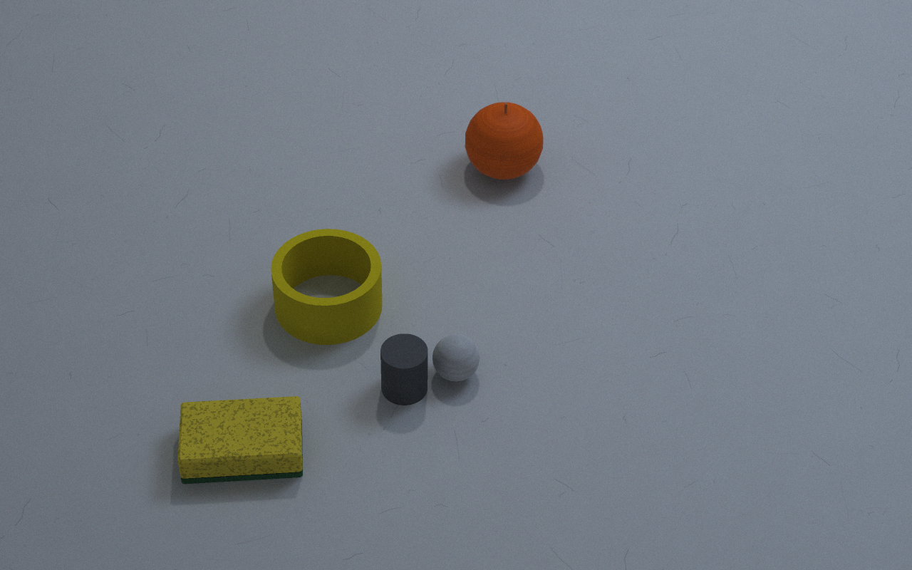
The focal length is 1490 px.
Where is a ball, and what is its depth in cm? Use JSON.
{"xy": [456, 358], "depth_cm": 121.7}
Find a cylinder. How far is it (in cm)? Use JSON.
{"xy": [404, 369], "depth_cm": 119.4}
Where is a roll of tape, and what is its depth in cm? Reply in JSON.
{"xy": [323, 261], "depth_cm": 131.9}
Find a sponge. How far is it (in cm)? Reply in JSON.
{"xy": [240, 439], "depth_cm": 115.9}
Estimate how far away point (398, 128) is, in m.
1.479
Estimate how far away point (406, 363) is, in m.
1.197
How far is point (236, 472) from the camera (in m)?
1.158
